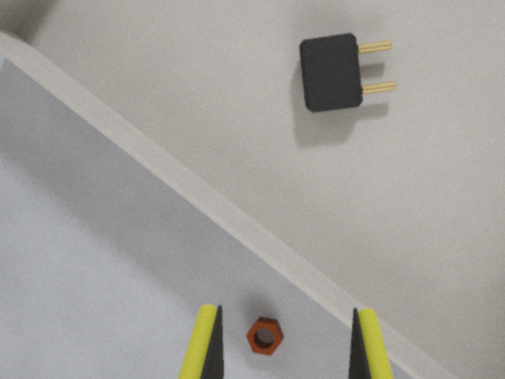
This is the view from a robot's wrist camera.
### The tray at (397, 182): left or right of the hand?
Should be right.

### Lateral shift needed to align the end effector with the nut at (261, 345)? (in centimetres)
Roughly 1.4 cm to the left for the nut at (261, 345).

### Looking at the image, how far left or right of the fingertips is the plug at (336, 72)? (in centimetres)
For the plug at (336, 72): 2.1 cm to the right.

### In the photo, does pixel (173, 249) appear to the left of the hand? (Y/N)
Y

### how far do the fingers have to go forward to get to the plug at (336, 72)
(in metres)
Approximately 0.127 m.

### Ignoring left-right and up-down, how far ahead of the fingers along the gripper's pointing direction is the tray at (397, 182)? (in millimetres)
123 mm or so.

